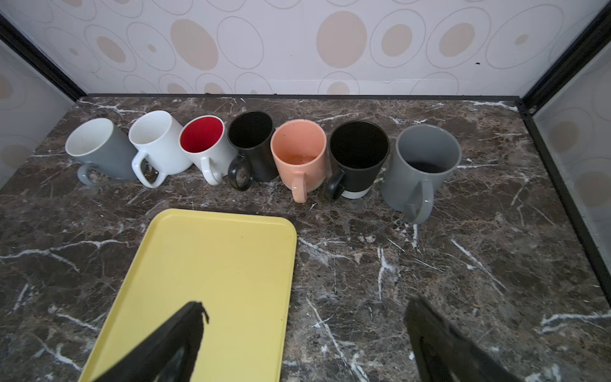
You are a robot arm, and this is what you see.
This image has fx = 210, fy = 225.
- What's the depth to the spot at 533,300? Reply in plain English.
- The camera is separated from the spot at 533,300 by 0.289 m.
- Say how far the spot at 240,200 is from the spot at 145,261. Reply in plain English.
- From the spot at 240,200 to the spot at 145,261 it is 0.181 m.
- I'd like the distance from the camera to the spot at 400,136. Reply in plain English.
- The z-distance from the camera to the spot at 400,136 is 0.294 m.
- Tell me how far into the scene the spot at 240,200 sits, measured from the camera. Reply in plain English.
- The estimated depth of the spot at 240,200 from the camera is 0.406 m.
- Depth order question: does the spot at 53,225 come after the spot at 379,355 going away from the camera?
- yes
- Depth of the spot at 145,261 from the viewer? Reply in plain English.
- The distance between the lens and the spot at 145,261 is 0.362 m.
